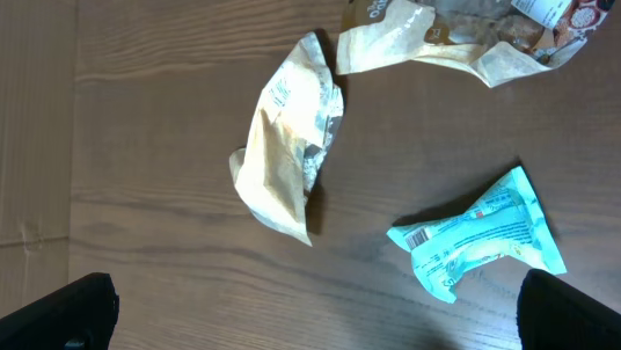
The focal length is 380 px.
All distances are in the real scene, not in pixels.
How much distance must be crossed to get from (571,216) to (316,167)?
0.23 m

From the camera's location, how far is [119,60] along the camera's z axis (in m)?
0.55

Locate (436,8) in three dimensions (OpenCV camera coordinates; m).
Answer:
(0.111, -0.148, 0.333)

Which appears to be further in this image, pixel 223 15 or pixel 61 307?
pixel 223 15

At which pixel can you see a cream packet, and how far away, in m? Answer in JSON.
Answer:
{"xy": [291, 138], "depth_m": 0.399}

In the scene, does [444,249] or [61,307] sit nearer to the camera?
[61,307]

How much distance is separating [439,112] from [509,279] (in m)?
0.16

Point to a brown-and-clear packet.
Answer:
(476, 6)

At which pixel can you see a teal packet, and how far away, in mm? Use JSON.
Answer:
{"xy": [476, 238], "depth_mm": 310}

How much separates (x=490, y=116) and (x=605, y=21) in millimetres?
111

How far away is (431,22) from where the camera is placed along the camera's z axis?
332 millimetres

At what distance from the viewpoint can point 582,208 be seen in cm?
31.7

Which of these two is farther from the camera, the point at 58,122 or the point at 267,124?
the point at 58,122

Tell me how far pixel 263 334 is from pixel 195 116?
0.28 meters

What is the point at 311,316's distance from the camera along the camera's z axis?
41.8 centimetres

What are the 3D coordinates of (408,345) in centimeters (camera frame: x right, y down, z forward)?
(9.5, 16.6, 37.5)

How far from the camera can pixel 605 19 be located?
12.21 inches

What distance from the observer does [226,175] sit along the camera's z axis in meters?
0.47

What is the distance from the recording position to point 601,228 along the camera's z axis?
31.2 cm

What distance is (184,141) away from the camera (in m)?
0.49
